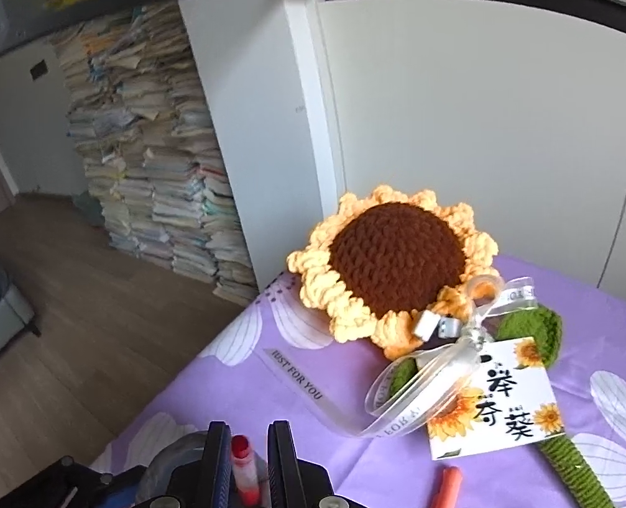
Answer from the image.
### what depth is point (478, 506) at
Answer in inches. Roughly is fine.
8 in

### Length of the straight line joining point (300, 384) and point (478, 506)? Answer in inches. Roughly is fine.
7 in

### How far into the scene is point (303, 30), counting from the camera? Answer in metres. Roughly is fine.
0.57 m

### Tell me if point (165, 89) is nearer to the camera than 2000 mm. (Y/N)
Y

